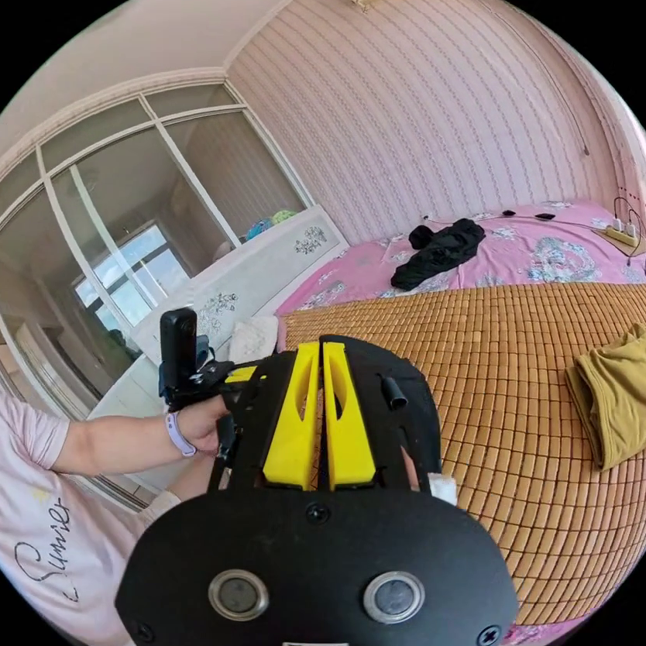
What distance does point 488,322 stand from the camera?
0.524m

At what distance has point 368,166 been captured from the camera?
1604 millimetres

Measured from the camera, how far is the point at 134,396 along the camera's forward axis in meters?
1.043

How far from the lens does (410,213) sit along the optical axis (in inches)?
66.19

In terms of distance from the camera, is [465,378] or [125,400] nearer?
[465,378]

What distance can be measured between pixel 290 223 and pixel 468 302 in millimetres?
1586

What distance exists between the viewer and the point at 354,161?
1.633 metres

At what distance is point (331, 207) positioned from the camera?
2.058m

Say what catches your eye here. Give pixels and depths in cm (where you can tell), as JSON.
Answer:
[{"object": "mat", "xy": [503, 398], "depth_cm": 34.0}, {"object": "pink sheet", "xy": [534, 255]}, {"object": "folded olive-yellow garment", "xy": [627, 398]}]

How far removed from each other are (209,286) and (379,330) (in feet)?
3.673

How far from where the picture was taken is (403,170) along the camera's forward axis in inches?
58.47

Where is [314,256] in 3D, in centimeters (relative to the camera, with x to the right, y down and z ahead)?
(-7.0, -59.4, 191.4)

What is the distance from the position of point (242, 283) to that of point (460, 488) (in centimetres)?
155.0

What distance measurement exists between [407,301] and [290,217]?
4.695 feet

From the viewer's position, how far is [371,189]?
1730mm

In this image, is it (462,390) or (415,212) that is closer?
(462,390)

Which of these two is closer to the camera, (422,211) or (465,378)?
(465,378)

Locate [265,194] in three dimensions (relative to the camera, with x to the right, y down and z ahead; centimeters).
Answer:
(-61.6, -142.7, 213.4)
